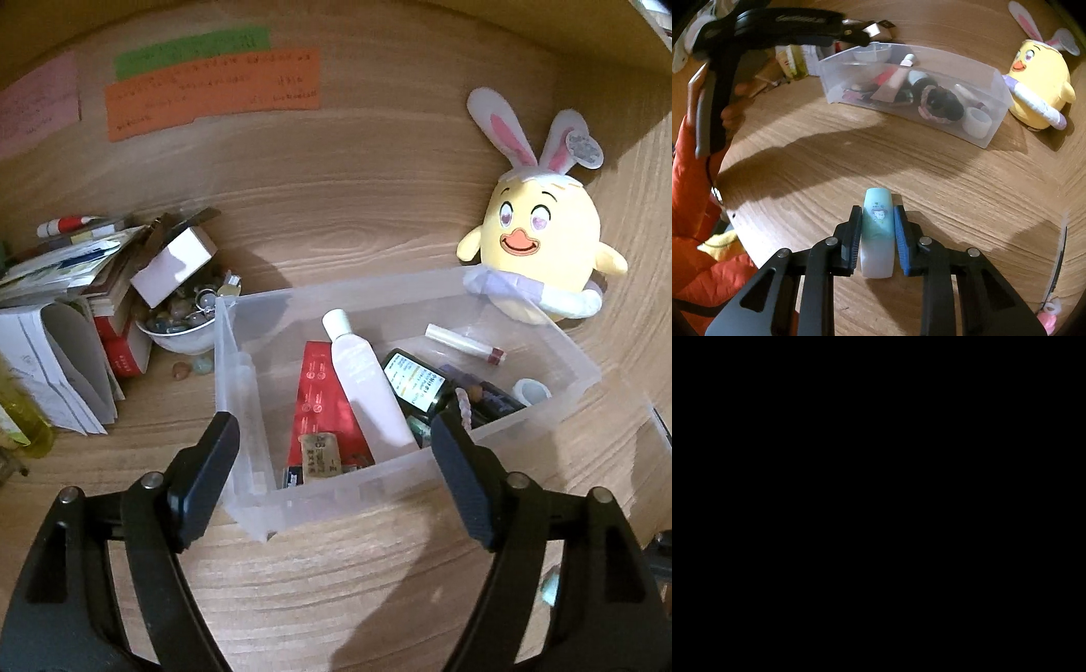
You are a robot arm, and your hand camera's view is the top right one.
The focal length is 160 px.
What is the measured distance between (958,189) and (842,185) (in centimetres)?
11.2

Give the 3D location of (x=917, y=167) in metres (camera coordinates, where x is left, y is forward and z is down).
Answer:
(-0.041, 0.157, -0.004)

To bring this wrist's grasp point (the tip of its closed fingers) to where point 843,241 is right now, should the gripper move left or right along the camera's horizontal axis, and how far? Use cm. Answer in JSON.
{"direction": "left", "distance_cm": 1.9}

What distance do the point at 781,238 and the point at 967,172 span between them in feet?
0.642

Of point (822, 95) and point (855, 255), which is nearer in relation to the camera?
point (855, 255)

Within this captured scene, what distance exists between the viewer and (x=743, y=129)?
0.246 m

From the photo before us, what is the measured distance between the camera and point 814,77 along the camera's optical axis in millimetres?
349

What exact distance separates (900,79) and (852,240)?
6.53 inches

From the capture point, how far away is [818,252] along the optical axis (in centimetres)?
6.7

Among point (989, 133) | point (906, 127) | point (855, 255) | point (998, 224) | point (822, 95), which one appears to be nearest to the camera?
point (855, 255)

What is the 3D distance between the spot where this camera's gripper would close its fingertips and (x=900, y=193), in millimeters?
29

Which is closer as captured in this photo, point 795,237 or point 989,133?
point 795,237

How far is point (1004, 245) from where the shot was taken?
0.098 metres

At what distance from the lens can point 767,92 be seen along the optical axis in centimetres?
35.5

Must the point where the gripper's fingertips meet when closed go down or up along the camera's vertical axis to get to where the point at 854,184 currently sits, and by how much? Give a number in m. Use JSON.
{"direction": "up", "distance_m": 0.024}

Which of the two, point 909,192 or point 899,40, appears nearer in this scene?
point 909,192

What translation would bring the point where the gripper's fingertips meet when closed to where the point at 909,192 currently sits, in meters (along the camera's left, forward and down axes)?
(-0.029, 0.012, -0.018)

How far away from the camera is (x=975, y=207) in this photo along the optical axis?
0.125m

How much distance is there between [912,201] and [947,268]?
3.23 inches

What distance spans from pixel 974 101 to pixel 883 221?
144mm

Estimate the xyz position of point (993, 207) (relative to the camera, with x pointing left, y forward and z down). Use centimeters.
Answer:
(-11.3, 12.2, 3.5)

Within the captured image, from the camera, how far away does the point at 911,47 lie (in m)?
0.231

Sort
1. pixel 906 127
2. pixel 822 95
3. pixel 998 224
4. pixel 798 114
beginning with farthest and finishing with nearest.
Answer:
pixel 822 95
pixel 798 114
pixel 906 127
pixel 998 224

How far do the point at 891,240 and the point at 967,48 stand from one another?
1.358 ft

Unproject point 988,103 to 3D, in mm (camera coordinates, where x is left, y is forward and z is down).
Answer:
(-112, 120, -68)

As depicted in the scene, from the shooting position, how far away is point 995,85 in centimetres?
19.3

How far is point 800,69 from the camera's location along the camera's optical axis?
348mm
